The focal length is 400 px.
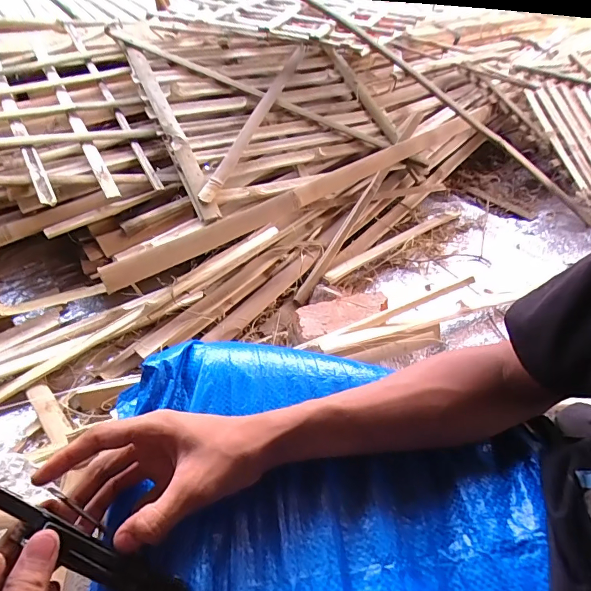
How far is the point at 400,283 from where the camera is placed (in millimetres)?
734

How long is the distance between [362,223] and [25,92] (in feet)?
2.262

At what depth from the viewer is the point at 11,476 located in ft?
1.263

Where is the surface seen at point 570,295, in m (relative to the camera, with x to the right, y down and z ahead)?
(0.203, 0.000, 0.295)

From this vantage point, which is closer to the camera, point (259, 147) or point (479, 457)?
point (479, 457)

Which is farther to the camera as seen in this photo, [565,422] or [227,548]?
[565,422]

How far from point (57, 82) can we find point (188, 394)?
2.359 ft

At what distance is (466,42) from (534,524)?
1256 millimetres

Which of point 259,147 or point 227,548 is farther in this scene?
point 259,147

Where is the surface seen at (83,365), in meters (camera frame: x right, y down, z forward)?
(-0.317, 0.104, 0.598)

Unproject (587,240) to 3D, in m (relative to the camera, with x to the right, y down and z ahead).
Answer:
(0.592, -0.111, 0.810)

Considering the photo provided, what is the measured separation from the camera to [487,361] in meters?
0.365

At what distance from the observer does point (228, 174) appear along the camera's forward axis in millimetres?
700

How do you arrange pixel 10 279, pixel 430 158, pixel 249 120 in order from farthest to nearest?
pixel 430 158 > pixel 249 120 > pixel 10 279

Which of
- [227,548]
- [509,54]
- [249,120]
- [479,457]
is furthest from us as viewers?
[509,54]

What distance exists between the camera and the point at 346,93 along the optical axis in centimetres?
90.9

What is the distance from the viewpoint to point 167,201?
2.321ft

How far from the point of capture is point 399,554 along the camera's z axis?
311 mm

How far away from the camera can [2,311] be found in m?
0.603

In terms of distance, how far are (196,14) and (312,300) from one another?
2.816 feet

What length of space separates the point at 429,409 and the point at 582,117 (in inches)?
39.21

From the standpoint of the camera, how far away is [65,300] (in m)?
0.636

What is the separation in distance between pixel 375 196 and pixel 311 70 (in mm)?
357
